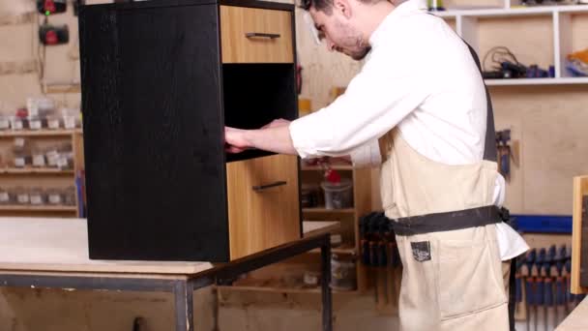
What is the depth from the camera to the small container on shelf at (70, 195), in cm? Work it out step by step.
Opposite edges: (69, 186), (70, 205)
Actual span parallel to the image plane ≈ 12.5 cm
Span in the image = √((70 − 69)² + (205 − 186)²) = 19 px
Focal length ≈ 920 px
Distance = focal length × actual span ÷ span in the image = 920 × 12.5 ÷ 19 = 605.3 cm
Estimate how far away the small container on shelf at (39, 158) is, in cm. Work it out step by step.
Opposite edges: (39, 149), (39, 167)
Actual span parallel to the image plane ≈ 11.8 cm
Span in the image = 167 − 149 = 18 px
Distance = focal length × actual span ÷ span in the image = 920 × 11.8 ÷ 18 = 603.1 cm
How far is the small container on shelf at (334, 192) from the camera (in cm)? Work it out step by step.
Opposite edges: (320, 185), (352, 185)
Actual span parallel to the image plane ≈ 18.2 cm
Span in the image = 352 − 320 = 32 px
Distance = focal length × actual span ÷ span in the image = 920 × 18.2 ÷ 32 = 523.2 cm
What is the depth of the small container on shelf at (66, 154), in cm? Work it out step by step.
Opposite edges: (66, 143), (66, 169)
Actual span parallel to the image plane ≈ 17.0 cm
Span in the image = 169 − 143 = 26 px
Distance = focal length × actual span ÷ span in the image = 920 × 17.0 ÷ 26 = 601.5 cm
